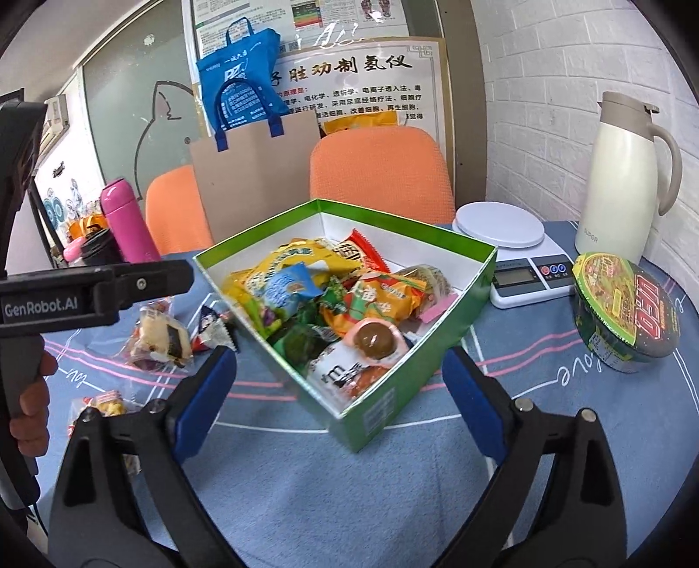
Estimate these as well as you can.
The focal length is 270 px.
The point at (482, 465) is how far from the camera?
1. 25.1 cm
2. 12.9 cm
2
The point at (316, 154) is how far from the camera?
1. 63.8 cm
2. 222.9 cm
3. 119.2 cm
1
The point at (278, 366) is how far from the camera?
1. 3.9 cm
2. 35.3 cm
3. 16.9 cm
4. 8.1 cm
3
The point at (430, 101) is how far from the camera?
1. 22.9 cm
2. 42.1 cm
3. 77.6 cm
3
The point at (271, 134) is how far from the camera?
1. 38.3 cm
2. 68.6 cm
2
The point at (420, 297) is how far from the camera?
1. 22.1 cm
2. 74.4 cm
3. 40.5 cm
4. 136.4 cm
1
